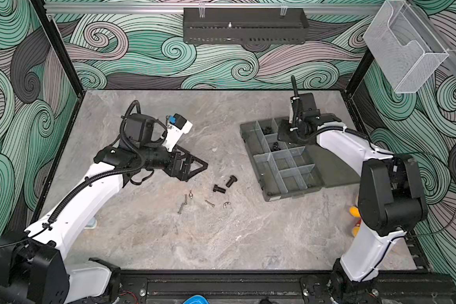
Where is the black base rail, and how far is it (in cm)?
(225, 292), 76.1 cm
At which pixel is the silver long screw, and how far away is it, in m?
(186, 196), 0.932 m
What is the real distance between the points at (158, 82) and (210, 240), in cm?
68.1
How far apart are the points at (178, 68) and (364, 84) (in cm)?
77.3
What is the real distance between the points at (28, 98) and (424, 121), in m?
1.25
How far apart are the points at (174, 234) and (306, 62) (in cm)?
83.2
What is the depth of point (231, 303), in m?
0.74
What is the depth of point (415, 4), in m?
0.90
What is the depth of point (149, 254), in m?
0.82
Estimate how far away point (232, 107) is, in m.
1.18
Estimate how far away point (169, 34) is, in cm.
107.9
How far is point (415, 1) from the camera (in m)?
0.90
